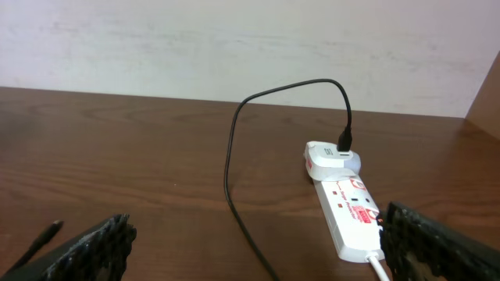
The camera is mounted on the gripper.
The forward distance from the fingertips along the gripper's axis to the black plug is 236 millimetres.
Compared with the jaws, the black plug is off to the right.
